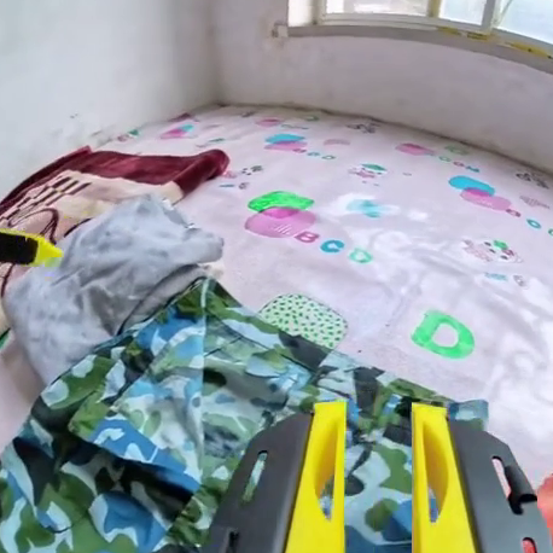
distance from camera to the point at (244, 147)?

Roughly 1567 mm.

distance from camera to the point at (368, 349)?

Roughly 554 mm.

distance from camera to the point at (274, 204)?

Roughly 1035 mm.

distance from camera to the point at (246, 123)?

Roughly 1991 mm.

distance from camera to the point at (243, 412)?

Roughly 465 mm.

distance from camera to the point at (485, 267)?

Roughly 733 mm.

